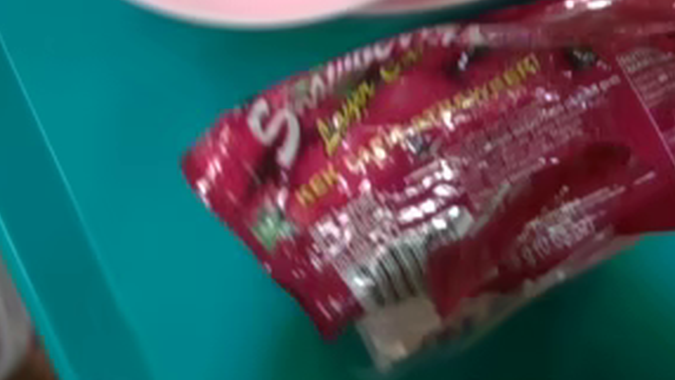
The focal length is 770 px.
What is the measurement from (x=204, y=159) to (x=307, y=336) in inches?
2.43

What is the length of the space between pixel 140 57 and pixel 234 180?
2.15 inches

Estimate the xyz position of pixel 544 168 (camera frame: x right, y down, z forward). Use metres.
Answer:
(0.043, -0.004, 0.155)

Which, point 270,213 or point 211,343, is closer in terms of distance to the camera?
point 270,213

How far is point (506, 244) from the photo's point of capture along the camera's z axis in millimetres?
162

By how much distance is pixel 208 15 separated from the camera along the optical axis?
5.15 inches

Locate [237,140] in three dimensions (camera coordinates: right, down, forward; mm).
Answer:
(-20, -10, 159)

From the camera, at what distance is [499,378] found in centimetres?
18.3

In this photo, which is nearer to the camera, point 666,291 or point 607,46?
point 607,46

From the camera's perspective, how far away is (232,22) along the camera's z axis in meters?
0.128

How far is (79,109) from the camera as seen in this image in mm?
205

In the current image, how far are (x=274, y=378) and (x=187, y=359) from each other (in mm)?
25

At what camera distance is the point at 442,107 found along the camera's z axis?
0.156 metres

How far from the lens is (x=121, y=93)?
19.9 centimetres

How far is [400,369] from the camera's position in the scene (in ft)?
0.624

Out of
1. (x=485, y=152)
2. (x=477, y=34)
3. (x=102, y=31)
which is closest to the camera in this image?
(x=477, y=34)

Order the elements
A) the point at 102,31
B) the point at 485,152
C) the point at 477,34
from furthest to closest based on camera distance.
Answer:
the point at 102,31
the point at 485,152
the point at 477,34

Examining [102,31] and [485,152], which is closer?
[485,152]

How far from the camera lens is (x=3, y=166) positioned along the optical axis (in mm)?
205

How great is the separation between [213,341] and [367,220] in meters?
0.065

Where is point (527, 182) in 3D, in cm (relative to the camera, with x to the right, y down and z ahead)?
(4.0, -0.1, 15.7)

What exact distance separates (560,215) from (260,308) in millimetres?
82
